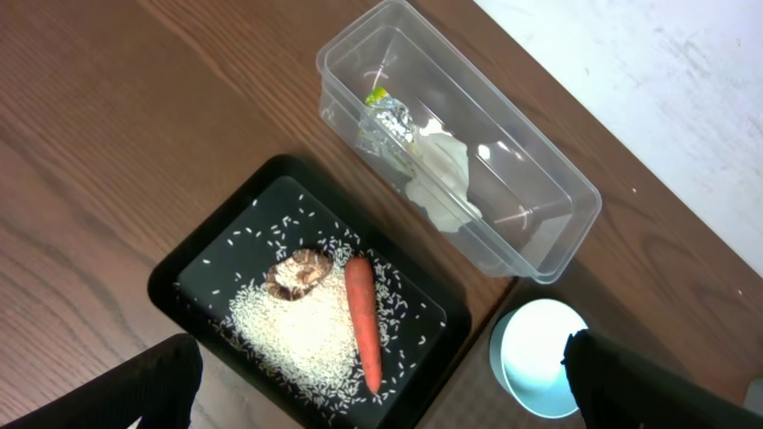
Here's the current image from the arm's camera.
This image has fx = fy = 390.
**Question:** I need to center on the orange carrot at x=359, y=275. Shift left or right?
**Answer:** Hmm, left.

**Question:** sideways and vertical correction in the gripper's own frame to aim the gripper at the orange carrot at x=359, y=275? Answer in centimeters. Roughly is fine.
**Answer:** Move the gripper 3 cm left and 15 cm down.

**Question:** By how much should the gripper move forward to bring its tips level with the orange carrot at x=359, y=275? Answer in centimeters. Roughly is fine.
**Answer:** The orange carrot at x=359, y=275: 25 cm.

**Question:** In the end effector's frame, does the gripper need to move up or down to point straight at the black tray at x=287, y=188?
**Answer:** In the gripper frame, the vertical direction toward the black tray at x=287, y=188 is down.

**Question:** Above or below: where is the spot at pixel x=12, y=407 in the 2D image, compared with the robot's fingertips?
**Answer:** In the 2D image, the spot at pixel x=12, y=407 is below the robot's fingertips.

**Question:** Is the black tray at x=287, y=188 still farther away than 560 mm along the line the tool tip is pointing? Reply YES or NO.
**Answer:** NO

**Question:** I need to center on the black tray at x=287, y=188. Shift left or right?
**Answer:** From what I can see, left.

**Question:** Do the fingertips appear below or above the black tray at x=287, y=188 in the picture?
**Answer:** The fingertips appear below the black tray at x=287, y=188 in the picture.

